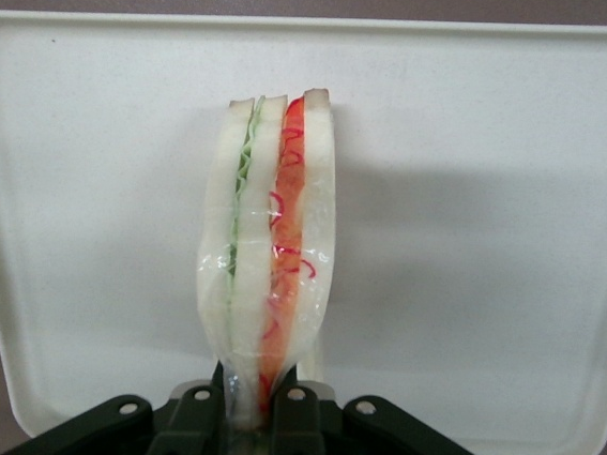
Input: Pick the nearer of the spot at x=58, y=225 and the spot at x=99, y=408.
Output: the spot at x=99, y=408
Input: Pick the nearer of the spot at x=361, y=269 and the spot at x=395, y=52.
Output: the spot at x=395, y=52
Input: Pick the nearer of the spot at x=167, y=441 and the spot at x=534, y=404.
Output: the spot at x=167, y=441
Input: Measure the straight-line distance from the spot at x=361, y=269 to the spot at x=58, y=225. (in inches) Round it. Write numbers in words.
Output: seven inches
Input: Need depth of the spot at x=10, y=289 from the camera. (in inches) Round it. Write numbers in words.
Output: ten inches
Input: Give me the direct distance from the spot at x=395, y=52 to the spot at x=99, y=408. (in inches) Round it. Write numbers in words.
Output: eight inches
